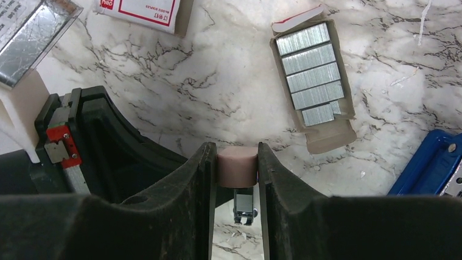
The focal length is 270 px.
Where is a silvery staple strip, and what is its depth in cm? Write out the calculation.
Pixel: (312, 36)
Endpoints: (278, 47), (327, 31)
Apparent span = sqrt((327 - 278)**2 + (47 - 31)**2) = 52 px
True span ~ 3.4 cm
Depth = focal length * true span / apparent span = 270 * 3.4 / 52 = 17.7 cm
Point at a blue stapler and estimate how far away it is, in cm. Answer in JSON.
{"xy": [454, 162], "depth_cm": 15.4}
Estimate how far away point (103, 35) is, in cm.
21.3
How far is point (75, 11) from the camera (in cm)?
9.8
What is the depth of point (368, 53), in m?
0.177
